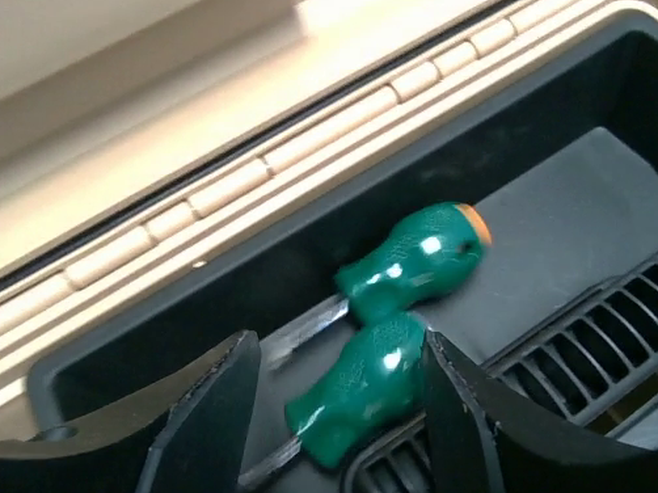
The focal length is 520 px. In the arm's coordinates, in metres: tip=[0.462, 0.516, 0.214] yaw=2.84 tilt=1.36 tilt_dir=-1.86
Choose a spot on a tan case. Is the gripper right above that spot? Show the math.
Tan case: at (100, 81)
Spot straight below the gripper: (350, 381)
Error right in the image ≈ -0.076 m
Error up in the image ≈ 0.080 m
Image right, in the arm's axes = (cos(yaw), sin(yaw)) = (cos(2.84), sin(2.84)) = (-0.955, 0.297)
Image up, in the arm's axes = (-sin(yaw), cos(yaw)) = (-0.297, -0.955)
Move = error right · image right + error up · image up = -0.076 · (-0.955, 0.297) + 0.080 · (-0.297, -0.955) = (0.049, -0.099) m
New position = tip + move = (0.462, 0.516) + (0.049, -0.099) = (0.511, 0.417) m
Distance to move = √(0.049² + (-0.099)²) = 0.110 m
Lined up (within 0.02 m)? 0.110 ≥ 0.02, so no
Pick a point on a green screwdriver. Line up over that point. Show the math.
Green screwdriver: at (431, 252)
Spot straight below the gripper: (350, 381)
Error right in the image ≈ 0.030 m
Error up in the image ≈ 0.047 m
Image right, in the arm's axes = (cos(yaw), sin(yaw)) = (cos(2.84), sin(2.84)) = (-0.955, 0.297)
Image up, in the arm's axes = (-sin(yaw), cos(yaw)) = (-0.297, -0.955)
Move = error right · image right + error up · image up = 0.030 · (-0.955, 0.297) + 0.047 · (-0.297, -0.955) = (-0.043, -0.036) m
New position = tip + move = (0.462, 0.516) + (-0.043, -0.036) = (0.419, 0.480) m
Distance to move = √((-0.043)² + (-0.036)²) = 0.056 m
Lined up before the move (within 0.02 m)? 0.056 ≥ 0.02, so no
